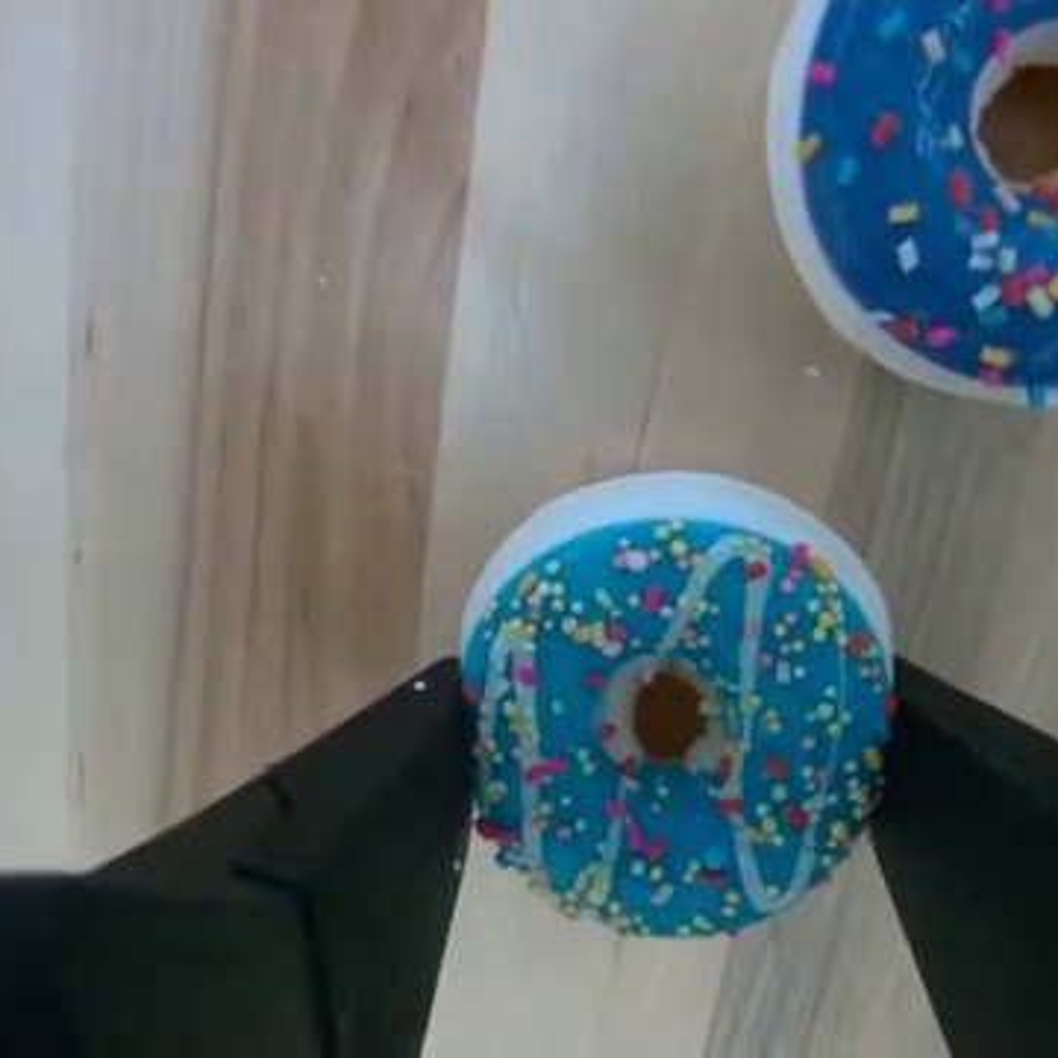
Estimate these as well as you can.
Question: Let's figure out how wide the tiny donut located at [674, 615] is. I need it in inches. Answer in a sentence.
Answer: I'd estimate 1.5 in.

